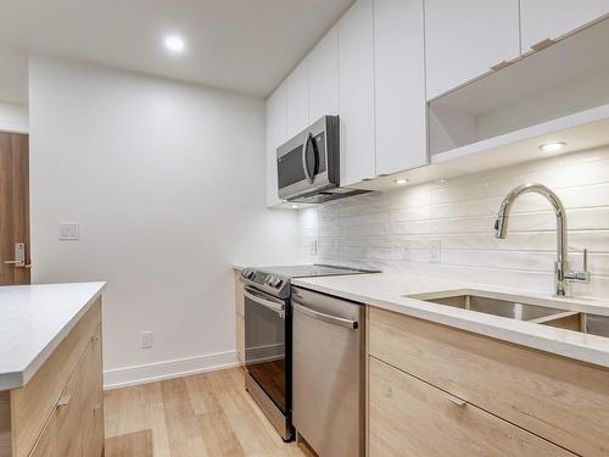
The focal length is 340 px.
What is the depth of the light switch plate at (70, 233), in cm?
240.0
